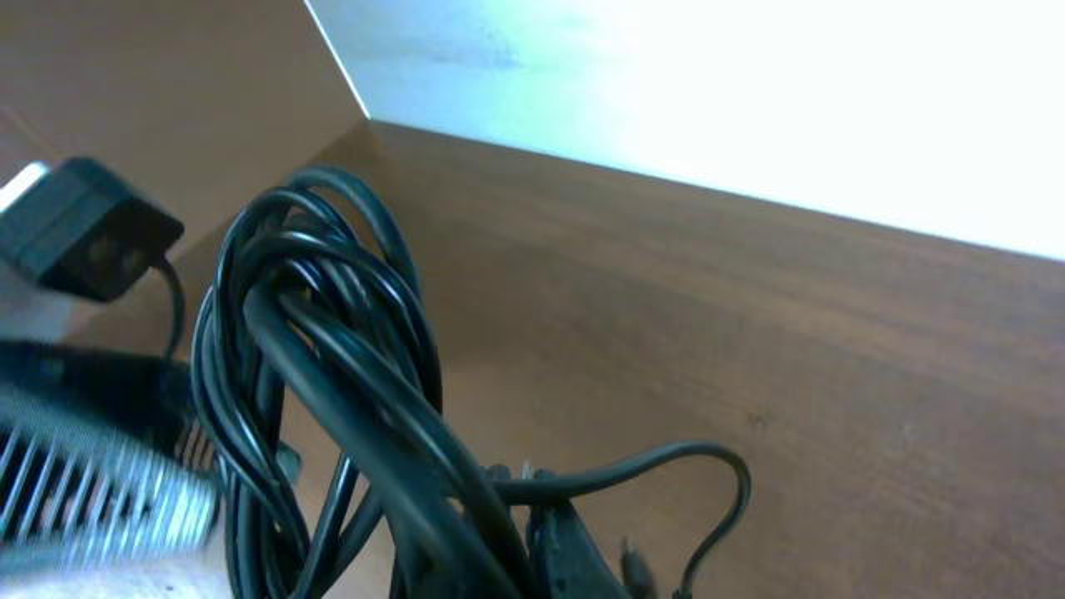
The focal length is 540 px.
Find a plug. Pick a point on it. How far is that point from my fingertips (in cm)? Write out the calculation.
Where the fingertips would meet: at (526, 496), depth ≈ 9.5 cm
Plug: at (87, 233), depth ≈ 17.8 cm
Ahead = object depth - fingertip depth = 17.8 - 9.5 = 8.3 cm
Right of the fingertips ≈ -14.6 cm
Down from the fingertips ≈ -5.6 cm
Total distance = √(ahead² + right² + down²) = √(8.3² + (-14.6)² + (-5.6)²) = 17.7 cm
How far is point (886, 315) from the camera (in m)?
0.421
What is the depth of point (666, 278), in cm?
51.2
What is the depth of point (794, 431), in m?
0.379
